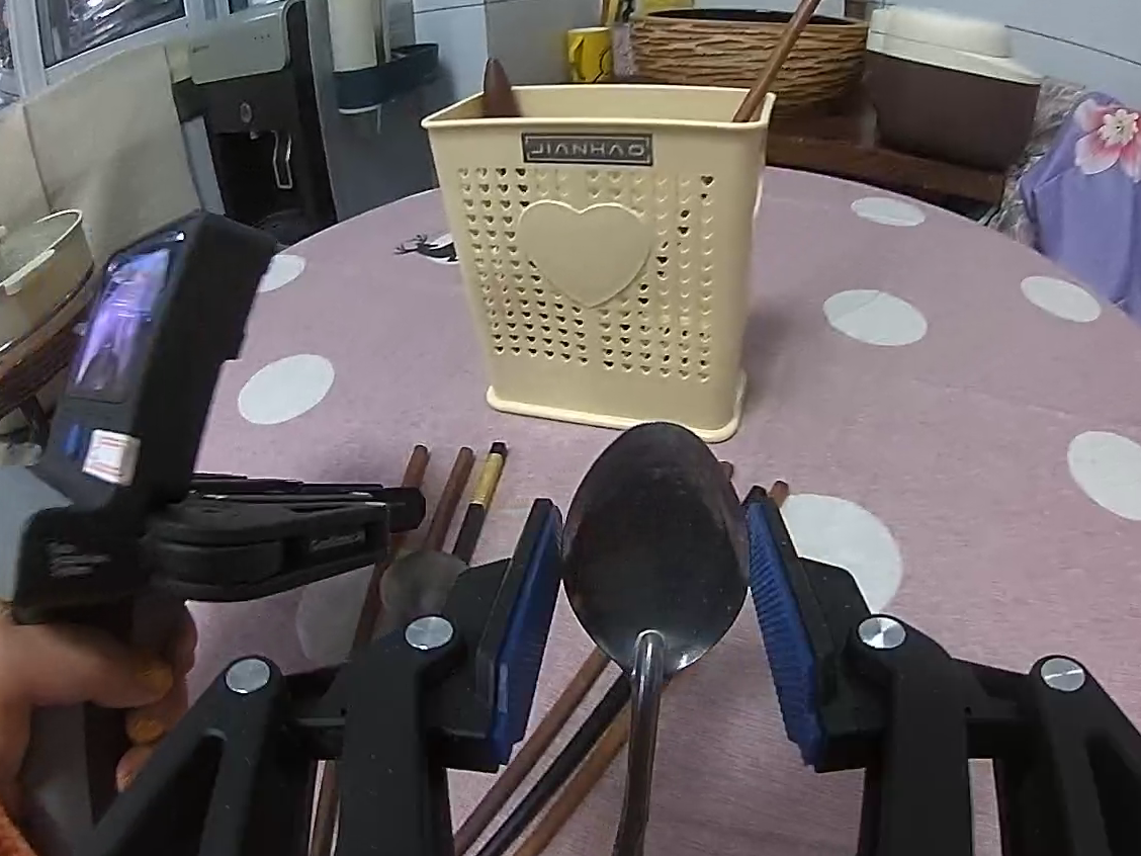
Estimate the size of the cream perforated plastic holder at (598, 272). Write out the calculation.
True size ≈ 16.7 cm
Edges: (566, 419), (601, 85)
Size in the image = sqrt((601 - 566)^2 + (419 - 85)^2) = 336 px
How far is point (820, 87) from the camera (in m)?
0.800
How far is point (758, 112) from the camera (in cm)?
23.7
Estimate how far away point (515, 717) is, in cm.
7.0
